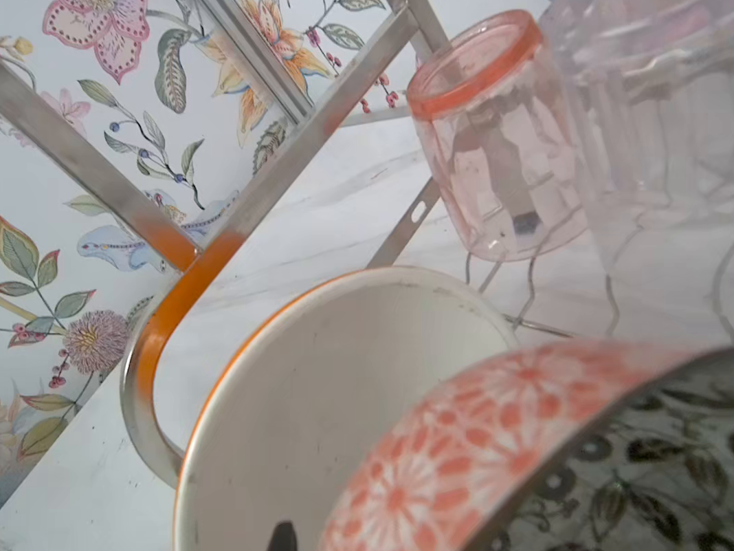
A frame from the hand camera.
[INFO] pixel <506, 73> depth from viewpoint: 7.1 inches
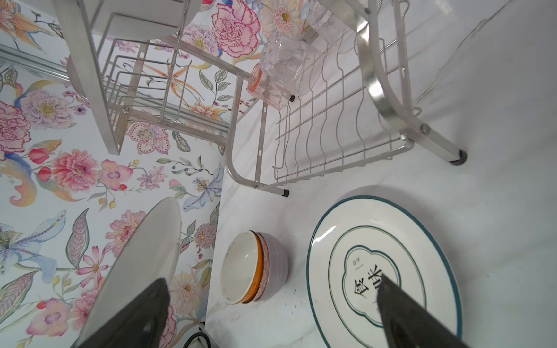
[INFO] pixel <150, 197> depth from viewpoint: 30.8 inches
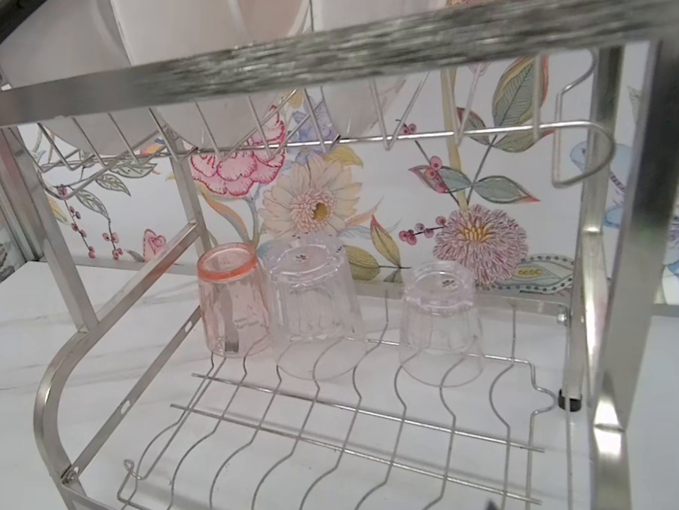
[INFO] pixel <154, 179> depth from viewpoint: 27.1 inches
